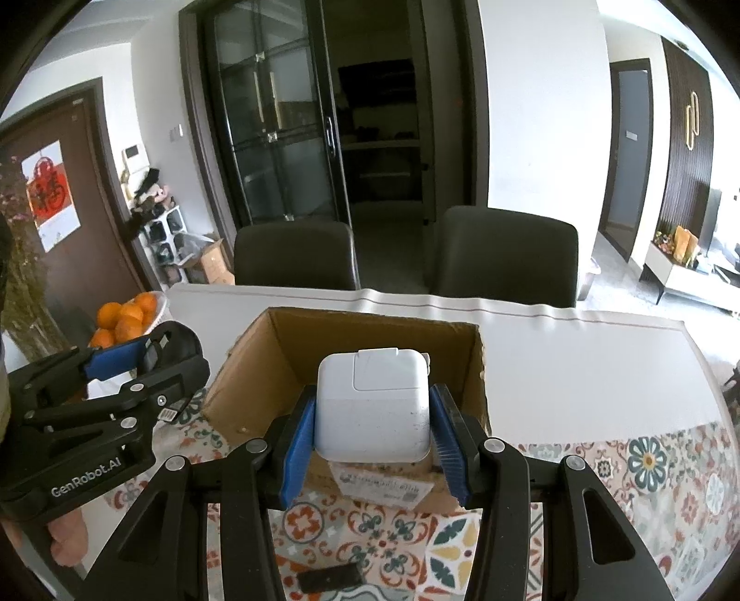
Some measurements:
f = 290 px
[request] The white charger seen at 371,393 less wide than 60 millimetres?
[reply] yes
[request] Estimate how far from the lens the cardboard box seen at 204,270 is. No need to be exact. Spell it out.
[reply] one thousand five hundred seventy-five millimetres
[request] Distance of the white charger seen at 371,393 from the lens? No need to be exact. Spell it out.
[reply] ninety-nine millimetres
